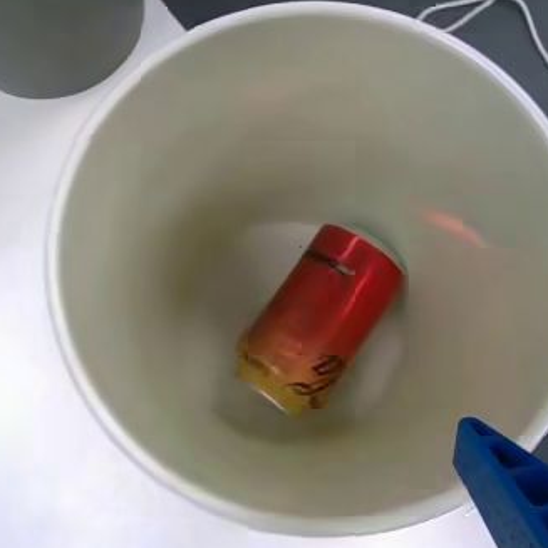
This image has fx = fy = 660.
point-to-point distance the green bin located at x=324, y=485–the can located at x=320, y=319 - 14.1 centimeters.
longest extent of the can located at x=320, y=319 - 11.7 centimeters.
object width the can located at x=320, y=319 - 6.3 centimeters.
